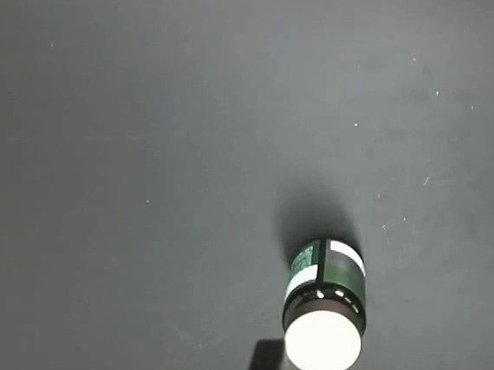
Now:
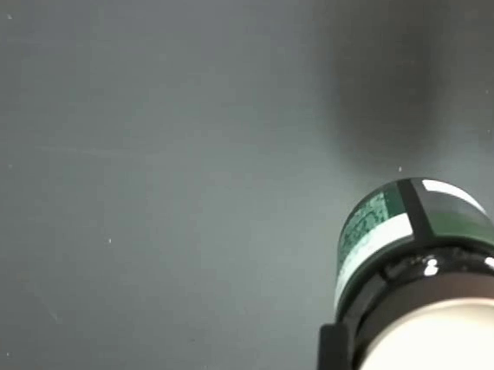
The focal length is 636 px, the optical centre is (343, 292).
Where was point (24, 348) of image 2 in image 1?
[94, 285]
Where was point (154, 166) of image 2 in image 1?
[169, 140]
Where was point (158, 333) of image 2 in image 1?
[190, 263]
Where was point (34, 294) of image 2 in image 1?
[95, 244]
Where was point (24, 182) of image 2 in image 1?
[76, 162]
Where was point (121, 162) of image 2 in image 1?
[144, 139]
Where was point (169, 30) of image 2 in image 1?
[165, 37]
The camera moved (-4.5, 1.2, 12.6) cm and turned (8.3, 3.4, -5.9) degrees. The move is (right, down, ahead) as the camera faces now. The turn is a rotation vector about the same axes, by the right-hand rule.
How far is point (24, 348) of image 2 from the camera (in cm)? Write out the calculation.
Match in image 1: (94, 285)
Lens distortion: small
With the camera's turn undone = (94, 285) rotated by (-8.3, -3.4, 5.9) degrees = (45, 350)
Shift in x = 45 - 24 = 21 px
Pixels from centre = 45 - 343 = -298 px
Depth = (focal length * move right - pixels from centre * move ahead) / shift = (636 * (-4.5) - (-298) * 12.6) / 21 = (-2862 - (-3754.8)) / 21 = 892.8 / 21 = 42.5 cm
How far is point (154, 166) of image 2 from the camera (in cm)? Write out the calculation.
Match in image 1: (169, 140)
Lens distortion: small
With the camera's turn undone = (169, 140) rotated by (-8.3, -3.4, 5.9) degrees = (145, 214)
Shift in y = 214 - 166 = 48 px
Pixels from centre = 214 - 292 = -78 px
Depth = (focal length * move down - pixels from centre * move ahead) / shift = (636 * 1.2 - (-78) * 12.6) / 48 = (763.2 - (-982.8)) / 48 = 1746 / 48 = 36.4 cm
